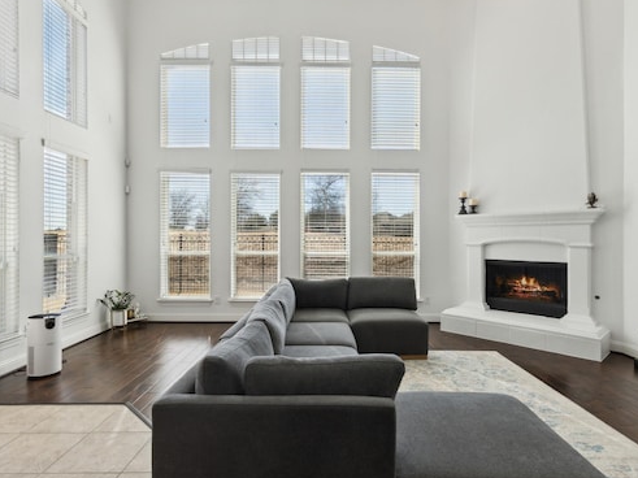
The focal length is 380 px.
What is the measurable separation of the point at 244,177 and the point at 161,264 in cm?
199

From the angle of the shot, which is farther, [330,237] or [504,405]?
[330,237]

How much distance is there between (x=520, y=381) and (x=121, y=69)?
23.0 feet

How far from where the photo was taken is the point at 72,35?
5060 millimetres

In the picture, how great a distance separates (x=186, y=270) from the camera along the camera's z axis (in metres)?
6.38

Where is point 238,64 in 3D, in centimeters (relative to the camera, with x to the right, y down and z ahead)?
(-133, -288, 635)

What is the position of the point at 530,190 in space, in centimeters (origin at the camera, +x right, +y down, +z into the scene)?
(284, -65, 512)

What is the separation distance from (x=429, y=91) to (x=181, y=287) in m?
5.24

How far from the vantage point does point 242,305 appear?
6.36 m

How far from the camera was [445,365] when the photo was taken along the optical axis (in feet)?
13.5

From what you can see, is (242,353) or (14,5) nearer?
(242,353)

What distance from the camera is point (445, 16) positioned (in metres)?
6.31

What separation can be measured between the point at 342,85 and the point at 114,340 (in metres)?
5.19

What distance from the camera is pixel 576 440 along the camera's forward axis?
2590 millimetres

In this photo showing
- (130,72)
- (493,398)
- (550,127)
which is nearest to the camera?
(493,398)

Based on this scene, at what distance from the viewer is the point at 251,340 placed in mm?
2050

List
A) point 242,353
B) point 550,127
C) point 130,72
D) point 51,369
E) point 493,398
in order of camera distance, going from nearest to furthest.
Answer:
point 242,353 → point 493,398 → point 51,369 → point 550,127 → point 130,72

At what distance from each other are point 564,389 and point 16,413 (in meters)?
4.70

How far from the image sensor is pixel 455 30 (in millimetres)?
6201

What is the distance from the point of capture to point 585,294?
15.2 feet

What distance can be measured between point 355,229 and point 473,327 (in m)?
2.34

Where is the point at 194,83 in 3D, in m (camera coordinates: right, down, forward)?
(-2.07, -2.57, 6.39)
